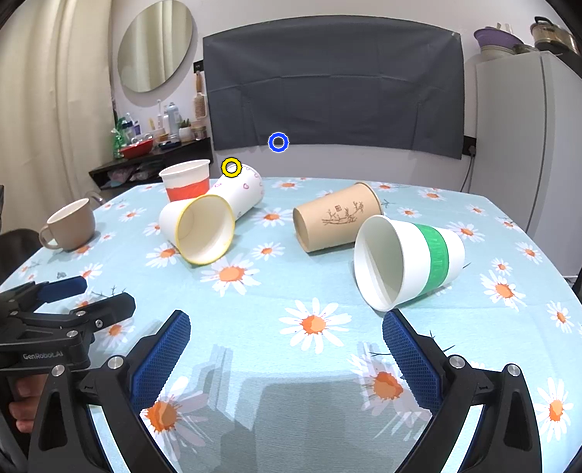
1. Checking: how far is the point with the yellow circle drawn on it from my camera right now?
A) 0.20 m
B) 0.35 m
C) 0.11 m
B
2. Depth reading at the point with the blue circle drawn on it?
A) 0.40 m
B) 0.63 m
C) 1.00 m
C
